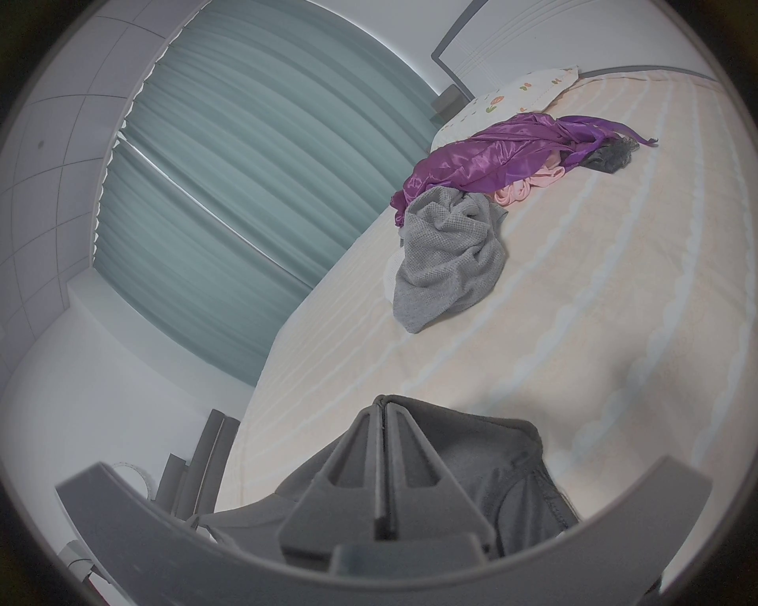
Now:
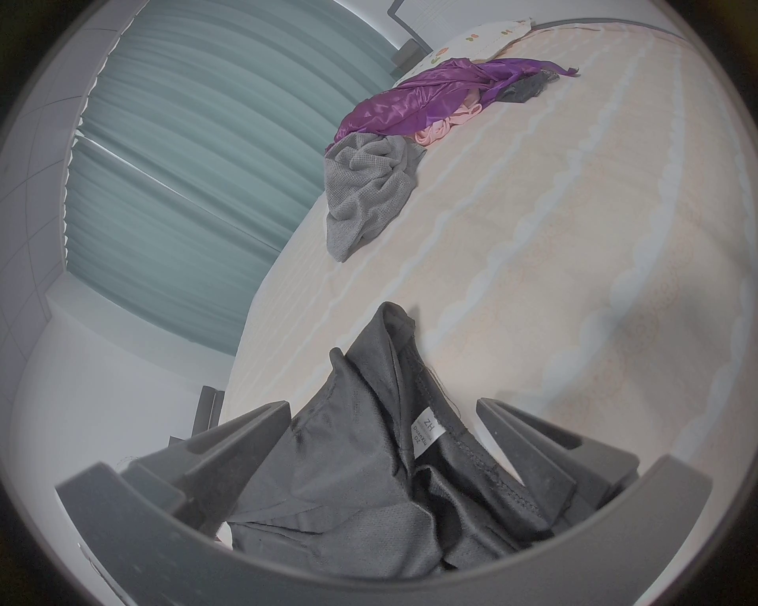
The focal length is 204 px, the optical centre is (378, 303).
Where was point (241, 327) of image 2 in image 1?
[261, 357]
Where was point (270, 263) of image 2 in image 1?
[300, 299]
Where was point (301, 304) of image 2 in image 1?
[353, 369]
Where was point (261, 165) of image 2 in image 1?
[302, 201]
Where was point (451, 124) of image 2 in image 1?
[531, 185]
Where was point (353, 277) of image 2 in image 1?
[437, 359]
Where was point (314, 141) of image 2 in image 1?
[353, 182]
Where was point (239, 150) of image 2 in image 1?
[281, 183]
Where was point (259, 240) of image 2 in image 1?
[291, 274]
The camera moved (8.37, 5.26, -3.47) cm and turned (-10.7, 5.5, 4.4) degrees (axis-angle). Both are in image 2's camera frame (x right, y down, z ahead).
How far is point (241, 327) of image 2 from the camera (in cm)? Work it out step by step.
Match in image 1: (261, 357)
Lens distortion: too large to triangulate
Depth ≈ 187.4 cm
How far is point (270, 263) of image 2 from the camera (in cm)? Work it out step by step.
Match in image 1: (300, 299)
Lens distortion: too large to triangulate
Depth ≈ 153.8 cm
